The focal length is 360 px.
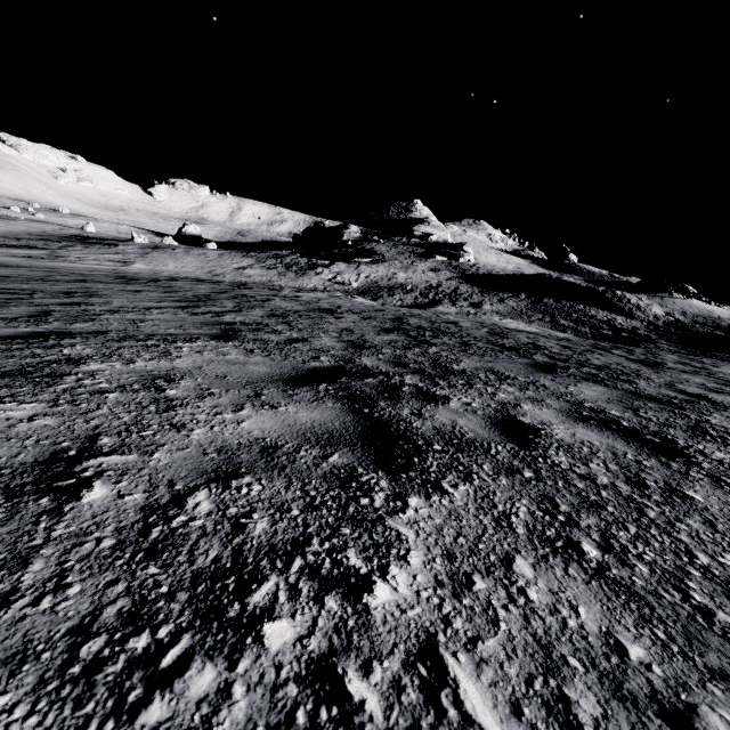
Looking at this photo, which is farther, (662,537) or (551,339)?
(551,339)

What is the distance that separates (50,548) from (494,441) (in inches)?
88.7

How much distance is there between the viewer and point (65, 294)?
8.61 m

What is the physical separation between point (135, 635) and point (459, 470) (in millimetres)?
1529

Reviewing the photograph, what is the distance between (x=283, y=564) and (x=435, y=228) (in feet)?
238

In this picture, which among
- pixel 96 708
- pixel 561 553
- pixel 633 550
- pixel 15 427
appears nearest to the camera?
pixel 96 708

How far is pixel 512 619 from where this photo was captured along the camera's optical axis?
3.30ft

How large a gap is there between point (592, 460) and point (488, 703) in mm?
1945

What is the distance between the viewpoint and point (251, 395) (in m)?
2.74

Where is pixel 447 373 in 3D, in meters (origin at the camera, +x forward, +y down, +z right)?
(4.64, 0.11, 1.05)

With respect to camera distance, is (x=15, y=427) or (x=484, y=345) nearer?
(x=15, y=427)

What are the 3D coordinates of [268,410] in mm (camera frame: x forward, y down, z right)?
(2463, 304, -650)

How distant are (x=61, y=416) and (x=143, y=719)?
1.71 metres

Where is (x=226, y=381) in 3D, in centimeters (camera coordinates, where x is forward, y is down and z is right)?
(302, 14, -115)

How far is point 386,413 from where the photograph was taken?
2.80m

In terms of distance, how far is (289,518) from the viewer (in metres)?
1.31

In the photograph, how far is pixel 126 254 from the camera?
28.4 meters

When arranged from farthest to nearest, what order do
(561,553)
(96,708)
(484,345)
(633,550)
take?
(484,345) > (633,550) > (561,553) > (96,708)

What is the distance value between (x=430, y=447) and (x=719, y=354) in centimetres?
2209

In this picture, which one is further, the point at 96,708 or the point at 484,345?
the point at 484,345

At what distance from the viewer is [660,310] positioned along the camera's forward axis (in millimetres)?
28953

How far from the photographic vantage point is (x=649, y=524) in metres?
1.64

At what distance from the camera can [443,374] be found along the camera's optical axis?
4.54 m
